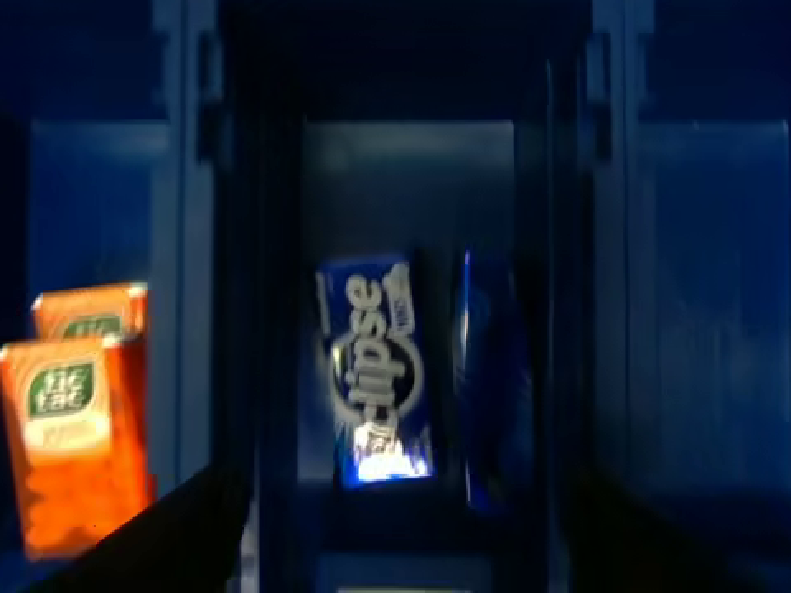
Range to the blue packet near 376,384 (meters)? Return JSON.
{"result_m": 0.173}
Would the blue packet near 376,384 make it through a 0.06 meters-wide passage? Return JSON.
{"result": true}
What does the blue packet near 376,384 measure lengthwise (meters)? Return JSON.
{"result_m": 0.072}
